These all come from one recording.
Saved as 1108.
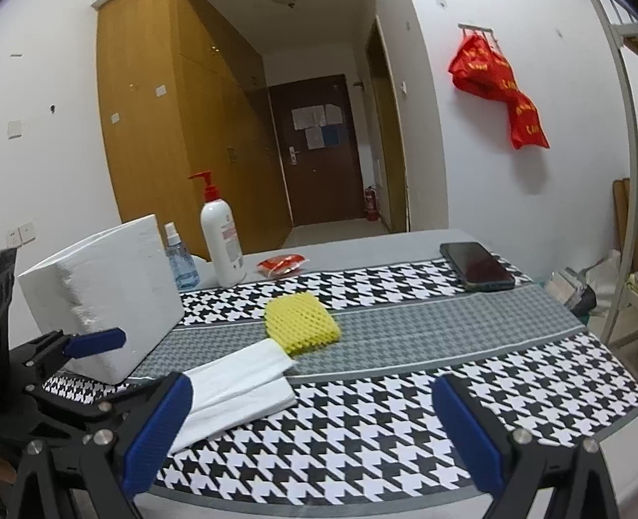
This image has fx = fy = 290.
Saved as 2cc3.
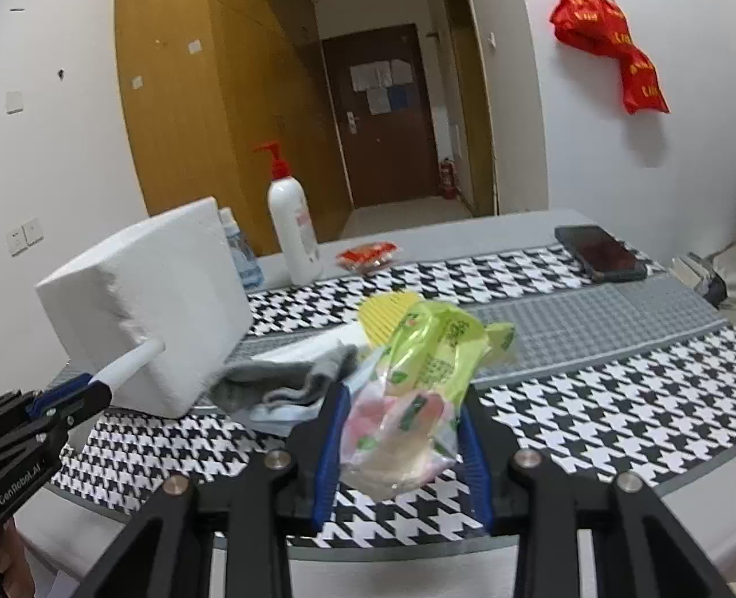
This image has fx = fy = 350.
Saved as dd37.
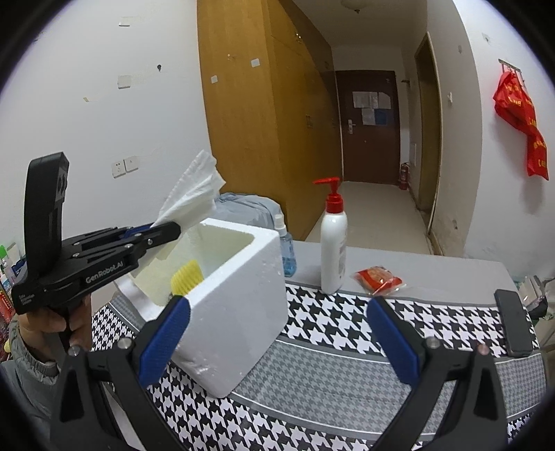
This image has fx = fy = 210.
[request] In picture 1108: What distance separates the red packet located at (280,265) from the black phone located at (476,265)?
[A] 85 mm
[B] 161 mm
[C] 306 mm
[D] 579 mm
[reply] C
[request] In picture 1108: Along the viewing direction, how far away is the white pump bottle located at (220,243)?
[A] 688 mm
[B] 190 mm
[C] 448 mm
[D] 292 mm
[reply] C
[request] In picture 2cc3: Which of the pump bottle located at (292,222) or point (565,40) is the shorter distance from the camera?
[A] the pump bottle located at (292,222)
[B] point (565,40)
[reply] A
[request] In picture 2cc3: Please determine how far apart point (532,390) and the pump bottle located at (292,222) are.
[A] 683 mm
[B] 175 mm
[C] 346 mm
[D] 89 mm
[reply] C
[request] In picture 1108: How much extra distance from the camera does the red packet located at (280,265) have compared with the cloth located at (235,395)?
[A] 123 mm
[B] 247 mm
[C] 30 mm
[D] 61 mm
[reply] B
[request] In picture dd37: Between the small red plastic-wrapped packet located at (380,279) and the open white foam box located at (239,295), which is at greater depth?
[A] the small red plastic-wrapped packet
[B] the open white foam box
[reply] A
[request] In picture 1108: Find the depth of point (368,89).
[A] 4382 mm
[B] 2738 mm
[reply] B
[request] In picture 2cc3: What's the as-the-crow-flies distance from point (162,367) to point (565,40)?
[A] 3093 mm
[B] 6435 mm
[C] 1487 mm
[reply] C
